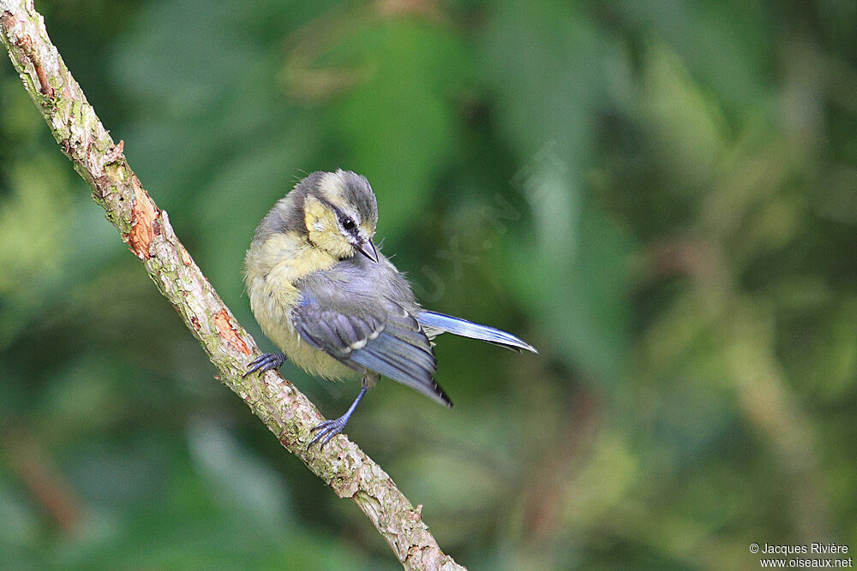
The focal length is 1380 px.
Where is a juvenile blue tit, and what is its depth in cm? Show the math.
Pixel: (343, 296)
Edges: (271, 209), (451, 407)
Span in the image = sqrt((451 - 271)^2 + (407 - 209)^2) = 268 px
Physical span: about 6.6 cm
Depth = focal length * physical span / span in the image = 1380 * 6.6 / 268 = 34.0 cm
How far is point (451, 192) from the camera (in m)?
0.437
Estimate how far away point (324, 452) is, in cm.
29.1
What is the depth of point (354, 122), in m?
0.415
